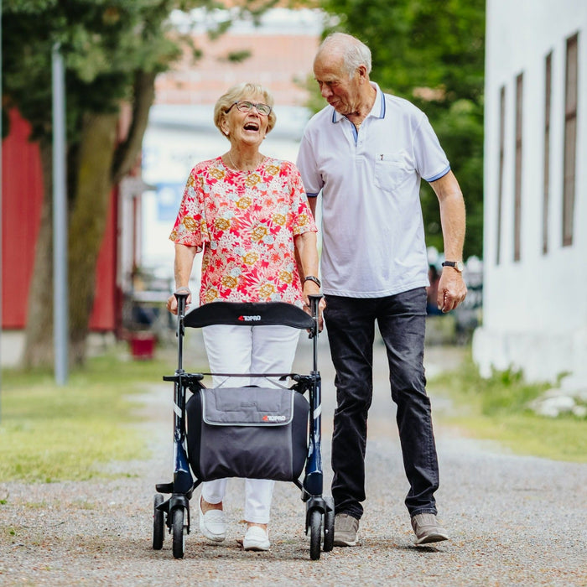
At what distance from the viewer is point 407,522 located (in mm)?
10206

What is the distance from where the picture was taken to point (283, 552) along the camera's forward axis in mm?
8772

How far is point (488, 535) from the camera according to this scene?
9.61 meters

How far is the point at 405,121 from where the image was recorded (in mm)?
9152

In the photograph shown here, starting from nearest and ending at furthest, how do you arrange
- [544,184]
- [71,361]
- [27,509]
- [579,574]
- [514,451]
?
[579,574] < [27,509] < [514,451] < [544,184] < [71,361]

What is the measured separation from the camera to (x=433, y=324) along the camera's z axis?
163ft

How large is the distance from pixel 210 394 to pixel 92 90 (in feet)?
57.0

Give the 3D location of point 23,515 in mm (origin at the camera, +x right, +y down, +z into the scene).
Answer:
(-1283, 1056, 10206)

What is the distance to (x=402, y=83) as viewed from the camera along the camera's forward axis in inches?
2066

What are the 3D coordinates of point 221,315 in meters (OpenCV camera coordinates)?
(-0.28, 0.09, 8.47)

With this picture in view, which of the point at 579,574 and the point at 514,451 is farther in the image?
the point at 514,451

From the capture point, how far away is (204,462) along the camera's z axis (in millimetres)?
8333

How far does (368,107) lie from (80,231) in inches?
780

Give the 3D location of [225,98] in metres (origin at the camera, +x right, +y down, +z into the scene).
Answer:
(-0.28, -0.80, 8.80)

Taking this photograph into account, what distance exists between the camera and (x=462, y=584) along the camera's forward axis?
25.3 feet

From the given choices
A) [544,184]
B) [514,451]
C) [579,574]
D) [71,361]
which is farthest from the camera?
[71,361]

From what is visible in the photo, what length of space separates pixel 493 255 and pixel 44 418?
42.7 ft

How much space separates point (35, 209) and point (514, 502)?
30.3 metres

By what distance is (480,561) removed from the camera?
8491 mm

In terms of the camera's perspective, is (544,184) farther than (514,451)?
Yes

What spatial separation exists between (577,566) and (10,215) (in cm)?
3289

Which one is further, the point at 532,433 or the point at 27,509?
the point at 532,433

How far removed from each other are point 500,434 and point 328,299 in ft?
27.3
